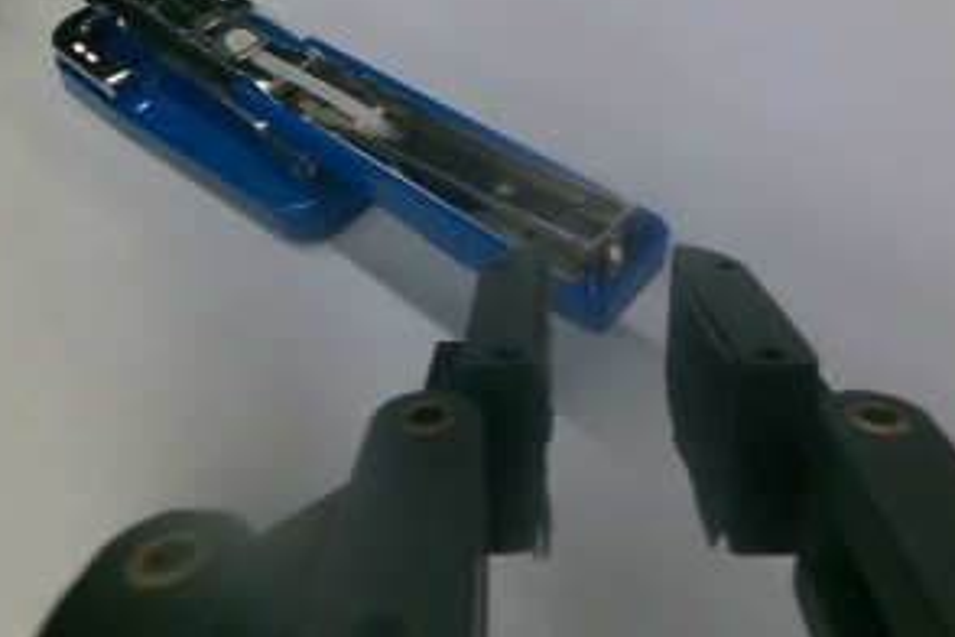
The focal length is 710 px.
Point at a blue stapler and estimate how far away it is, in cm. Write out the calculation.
Location: (303, 138)
Opposite edges: (286, 238), (376, 69)
Span in pixels = √((376 - 286)² + (238 - 69)²) = 191 px
Physical span ≈ 4.9 cm
Distance = focal length × physical span / span in pixels = 710 × 4.9 / 191 = 18.2 cm
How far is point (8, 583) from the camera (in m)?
0.13
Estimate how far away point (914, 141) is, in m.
0.20
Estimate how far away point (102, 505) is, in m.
0.14
